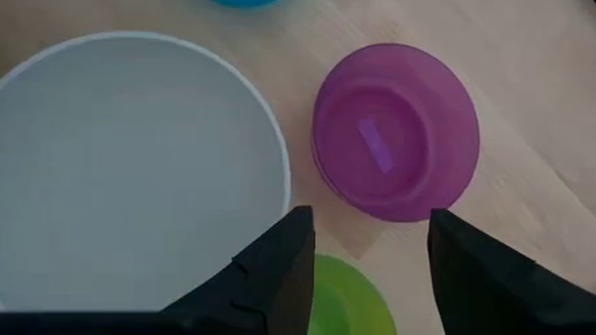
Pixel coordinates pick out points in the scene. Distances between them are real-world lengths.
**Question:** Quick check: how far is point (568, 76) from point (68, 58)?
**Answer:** 394 millimetres

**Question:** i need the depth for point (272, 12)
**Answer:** 318 millimetres

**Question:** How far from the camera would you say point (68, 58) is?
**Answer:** 217 millimetres

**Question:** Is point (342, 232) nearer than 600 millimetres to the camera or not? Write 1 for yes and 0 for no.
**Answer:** 1

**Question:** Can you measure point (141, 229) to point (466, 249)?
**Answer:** 240 millimetres

